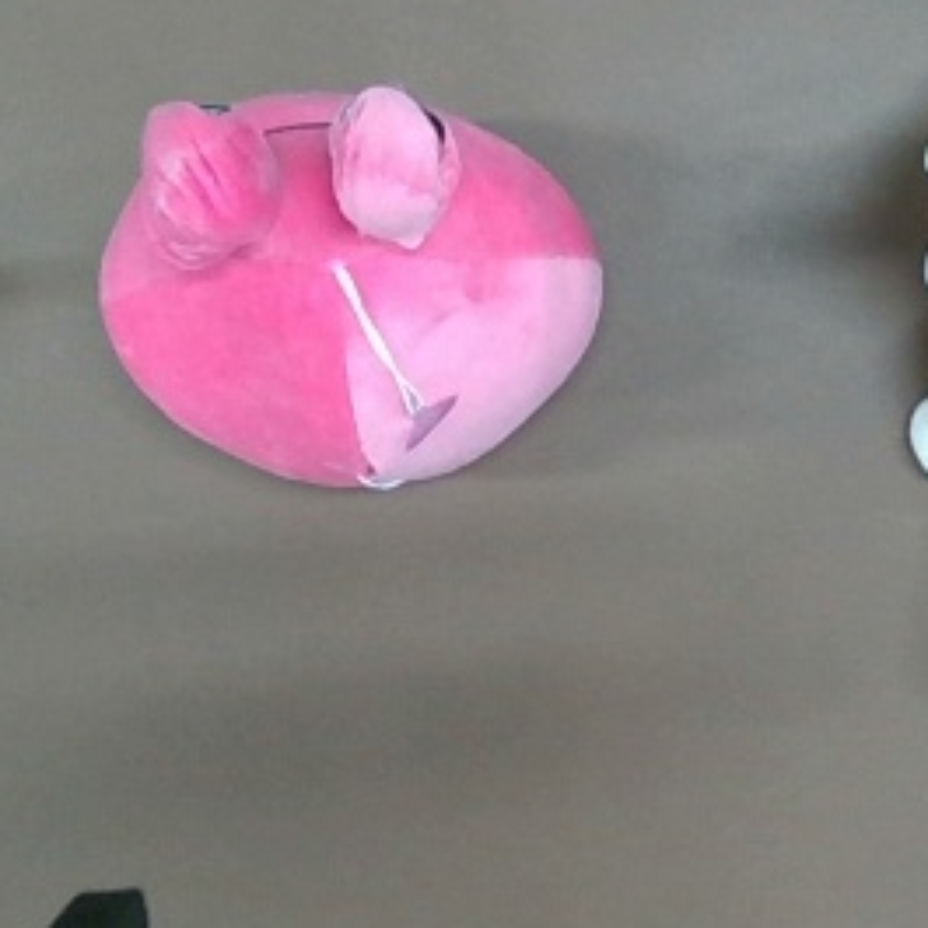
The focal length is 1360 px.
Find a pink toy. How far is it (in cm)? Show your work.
Location: (348, 288)
Edge pixels: (122, 212), (575, 359)
Apparent size = sqrt((575 - 122)^2 + (359 - 212)^2) = 476 px
True size: about 17.4 cm
Depth = focal length * true size / apparent size = 1360 * 17.4 / 476 = 49.7 cm
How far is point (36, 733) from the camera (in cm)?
62.8
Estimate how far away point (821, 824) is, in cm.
61.6
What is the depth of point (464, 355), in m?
0.48
